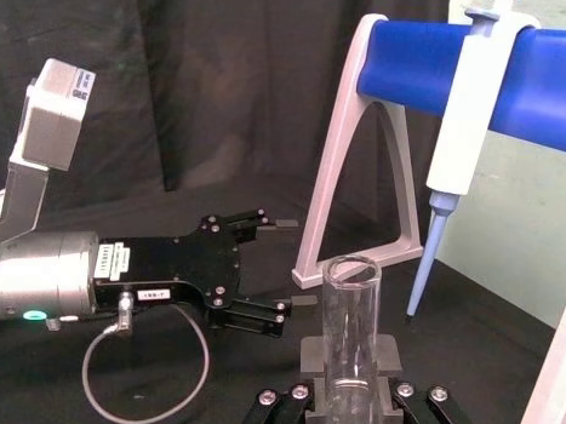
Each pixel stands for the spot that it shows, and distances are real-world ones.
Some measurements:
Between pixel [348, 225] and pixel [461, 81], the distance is 37.2 cm.
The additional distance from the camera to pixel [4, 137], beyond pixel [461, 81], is 35.8 cm.
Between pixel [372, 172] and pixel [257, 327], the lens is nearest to pixel [257, 327].
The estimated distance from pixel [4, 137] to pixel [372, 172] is 59.9 cm.
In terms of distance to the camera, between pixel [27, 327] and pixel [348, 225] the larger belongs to pixel [348, 225].
